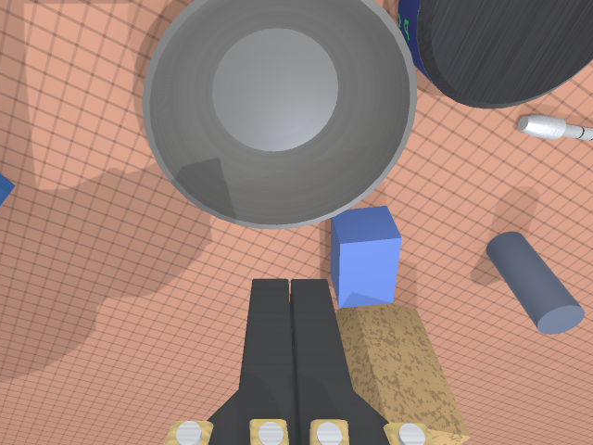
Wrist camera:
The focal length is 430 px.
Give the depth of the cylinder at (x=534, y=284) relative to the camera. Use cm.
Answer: I'd say 25.9cm.
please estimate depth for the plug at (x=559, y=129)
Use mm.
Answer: About 235mm.
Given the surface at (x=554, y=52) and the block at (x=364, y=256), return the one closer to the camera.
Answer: The surface at (x=554, y=52) is nearer the lens.
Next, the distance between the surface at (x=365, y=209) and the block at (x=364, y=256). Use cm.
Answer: Roughly 3.2cm in a straight line.
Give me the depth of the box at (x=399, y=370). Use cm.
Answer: About 27.4cm from the camera.
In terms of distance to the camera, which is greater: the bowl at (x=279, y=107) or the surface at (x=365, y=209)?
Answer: The surface at (x=365, y=209) is the farther one.
